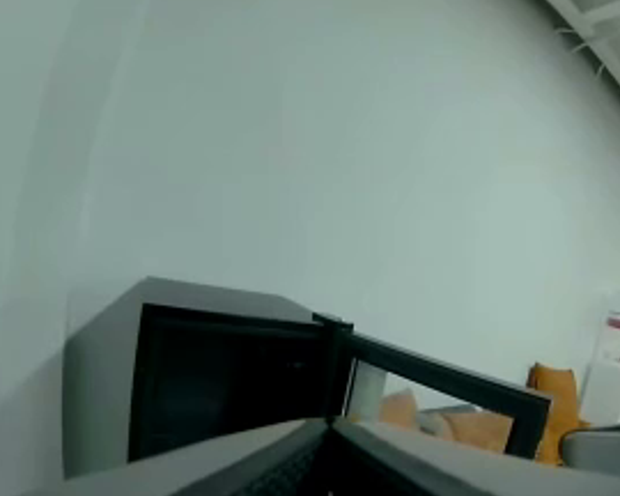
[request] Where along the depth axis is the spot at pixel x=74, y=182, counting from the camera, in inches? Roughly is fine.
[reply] Approximately 28in.
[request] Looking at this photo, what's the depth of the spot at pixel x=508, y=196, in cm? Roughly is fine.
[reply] Looks like 138cm.
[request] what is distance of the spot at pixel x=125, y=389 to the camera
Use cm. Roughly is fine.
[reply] The depth is 83cm.
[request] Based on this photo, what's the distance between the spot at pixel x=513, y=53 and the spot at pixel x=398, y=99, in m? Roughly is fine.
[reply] About 0.81m.
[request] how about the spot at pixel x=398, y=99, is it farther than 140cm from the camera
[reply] No
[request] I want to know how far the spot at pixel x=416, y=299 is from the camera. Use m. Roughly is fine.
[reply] It's about 1.20m away.
